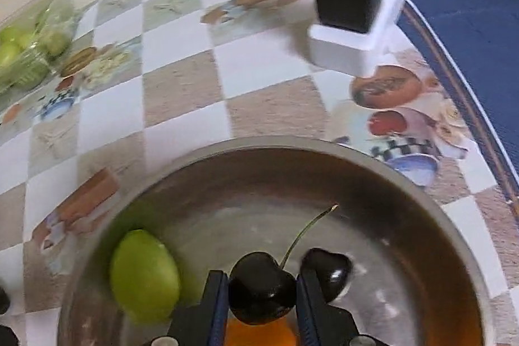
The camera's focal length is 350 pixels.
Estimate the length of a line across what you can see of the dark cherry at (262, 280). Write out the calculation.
Physical span ≈ 2.7 cm
Edges: (262, 251), (262, 323)
Span in the image = 323 - 251 = 72 px
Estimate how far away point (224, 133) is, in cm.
23.4
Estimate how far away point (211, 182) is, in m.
0.198
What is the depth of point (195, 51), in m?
0.274
